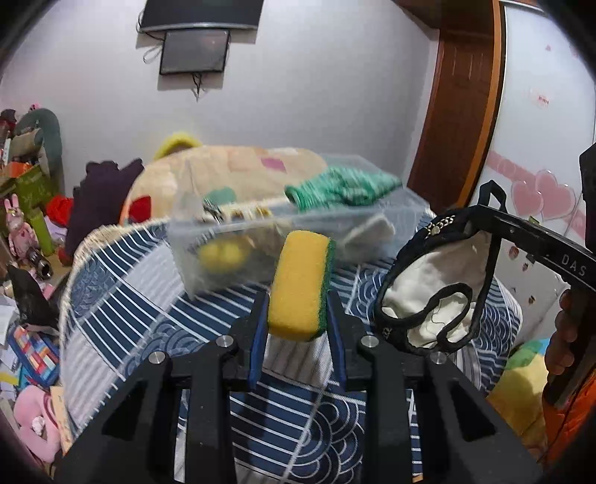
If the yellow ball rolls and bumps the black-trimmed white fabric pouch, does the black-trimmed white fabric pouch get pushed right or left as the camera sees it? right
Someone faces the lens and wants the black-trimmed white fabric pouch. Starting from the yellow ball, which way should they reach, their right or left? left
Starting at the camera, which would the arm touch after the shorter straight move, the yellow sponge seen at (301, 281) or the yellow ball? the yellow sponge
